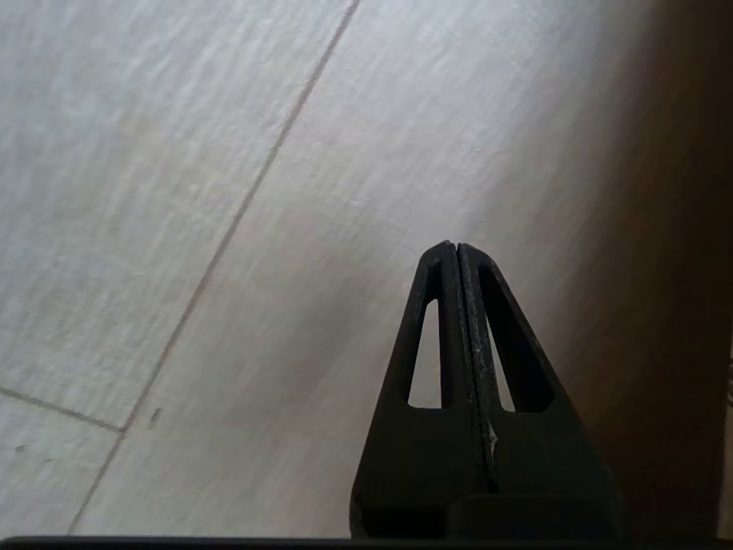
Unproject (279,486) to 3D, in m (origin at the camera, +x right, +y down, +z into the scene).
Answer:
(-0.037, 0.091, 0.216)

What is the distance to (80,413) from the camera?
0.192 metres

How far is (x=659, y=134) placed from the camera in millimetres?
199

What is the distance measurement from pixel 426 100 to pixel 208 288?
0.347 ft

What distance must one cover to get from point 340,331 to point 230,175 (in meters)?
0.073

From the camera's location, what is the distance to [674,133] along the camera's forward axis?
0.657ft

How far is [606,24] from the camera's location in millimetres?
182

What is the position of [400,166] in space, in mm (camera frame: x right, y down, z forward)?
(13, -41, 186)

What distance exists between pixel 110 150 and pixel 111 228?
0.085 ft

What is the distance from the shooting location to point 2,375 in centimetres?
18.3

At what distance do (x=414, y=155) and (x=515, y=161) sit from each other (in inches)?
1.63

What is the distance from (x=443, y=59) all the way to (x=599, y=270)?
0.367 ft

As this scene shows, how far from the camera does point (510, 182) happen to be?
193mm

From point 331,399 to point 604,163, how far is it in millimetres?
151

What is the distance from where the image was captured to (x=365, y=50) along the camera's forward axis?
0.567 feet

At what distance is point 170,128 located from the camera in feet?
0.563

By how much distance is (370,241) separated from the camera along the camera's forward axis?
194 mm

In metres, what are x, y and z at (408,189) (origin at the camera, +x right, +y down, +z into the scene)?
(0.016, -0.032, 0.189)
